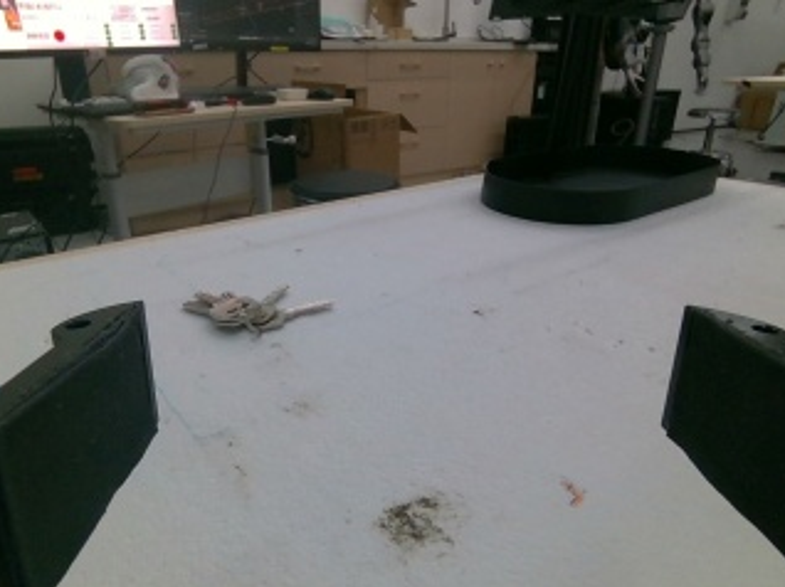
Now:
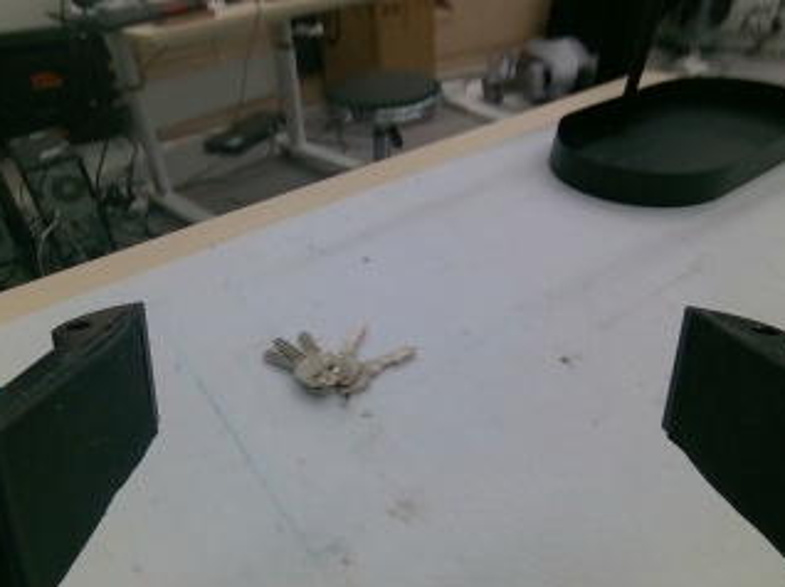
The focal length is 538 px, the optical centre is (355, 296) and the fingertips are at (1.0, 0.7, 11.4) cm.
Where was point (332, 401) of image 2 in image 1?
[244, 336]
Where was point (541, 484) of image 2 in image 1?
[442, 391]
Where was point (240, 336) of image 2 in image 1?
[163, 295]
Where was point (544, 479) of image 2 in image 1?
[445, 387]
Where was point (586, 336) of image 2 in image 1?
[500, 298]
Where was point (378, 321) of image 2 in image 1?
[302, 287]
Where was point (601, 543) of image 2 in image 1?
[496, 430]
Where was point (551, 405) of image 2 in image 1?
[460, 340]
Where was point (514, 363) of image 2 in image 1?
[428, 313]
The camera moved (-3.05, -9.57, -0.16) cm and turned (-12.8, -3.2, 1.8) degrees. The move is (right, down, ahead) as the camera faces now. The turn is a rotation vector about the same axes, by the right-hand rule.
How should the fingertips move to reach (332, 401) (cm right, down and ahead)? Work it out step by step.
Match in image 1: (244, 336)
Lens distortion: small
Corrected for the turn = (244, 336) rotated by (12.8, 3.2, -1.8) degrees = (274, 218)
Disparity in y = 218 - 401 = -183 px
Pixels from centre = 218 - 296 = -78 px
Depth = (focal length * move down - pixels from centre * move ahead) / disparity = (538 * (-9.57) - (-78) * (-0.16)) / (-183) = (-5148.66 - 12.48) / (-183) = -5161.14 / (-183) = 28.2 cm
Right of the camera = (x - centre x) * depth / focal length = (332 - 355) * 28.2 / 538 = -1.2 cm
Down from the camera = (y - centre y) * depth / focal length = (401 - 296) * 28.2 / 538 = 5.5 cm
From the fingertips = (right, down, depth) - fingertips = (-1.2, 5.5, 28.2) - (1.0, 0.7, 11.4) = (-2.2, 4.8, 16.8) cm
Between the fingers? no
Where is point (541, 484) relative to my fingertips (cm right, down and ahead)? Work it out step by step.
Match in image 1: (442, 391)
Lens distortion: small
Corrected for the turn = (442, 391) rotated by (12.8, 3.2, -1.8) degrees = (473, 267)
Disparity in y = 267 - 484 = -217 px
Pixels from centre = 267 - 296 = -29 px
Depth = (focal length * move down - pixels from centre * move ahead) / disparity = (538 * (-9.57) - (-29) * (-0.16)) / (-217) = (-5148.66 - 4.64) / (-217) = -5153.3 / (-217) = 23.7 cm
Right of the camera = (x - centre x) * depth / focal length = (541 - 355) * 23.7 / 538 = 8.2 cm
Down from the camera = (y - centre y) * depth / focal length = (484 - 296) * 23.7 / 538 = 8.3 cm
From the fingertips = (right, down, depth) - fingertips = (8.2, 8.3, 23.7) - (1.0, 0.7, 11.4) = (7.2, 7.6, 12.3) cm
Between the fingers? no
